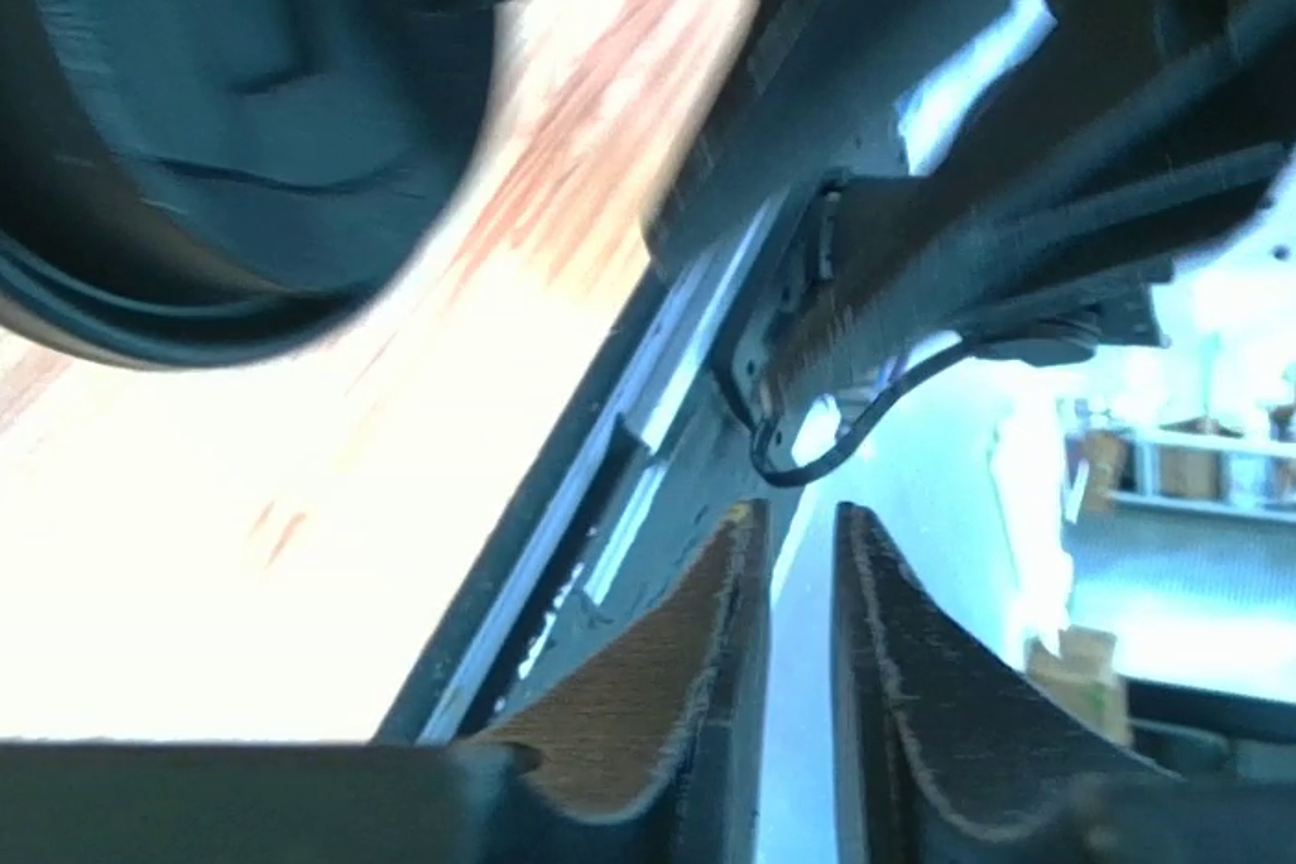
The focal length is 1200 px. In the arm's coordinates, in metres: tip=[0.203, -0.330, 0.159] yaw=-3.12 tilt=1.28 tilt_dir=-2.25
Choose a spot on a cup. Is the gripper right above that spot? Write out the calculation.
Cup: at (109, 13)
Spot straight below the gripper: (40, 464)
Gap right in the picture ≈ -0.062 m, after correcting for the viewing angle (in raw pixels, the point is right of the landing spot)
Gap up in the picture ≈ 0.053 m
Picture right, in the arm's axes = (cos(yaw), sin(yaw)) = (cos(-3.12), sin(-3.12)) = (-1.000, -0.022)
Picture up, in the arm's axes = (-sin(yaw), cos(yaw)) = (0.022, -1.000)
Move = gap right × picture right + gap up × picture up = -0.062 × (-1.000, -0.022) + 0.053 × (0.022, -1.000) = (0.063, -0.052) m
Target = tip + move = (0.203, -0.330) + (0.063, -0.052) = (0.266, -0.382) m
Distance to move = √(0.063² + (-0.052)²) = 0.082 m
Lined up (within 0.02 m)? 0.082 ≥ 0.02, so no
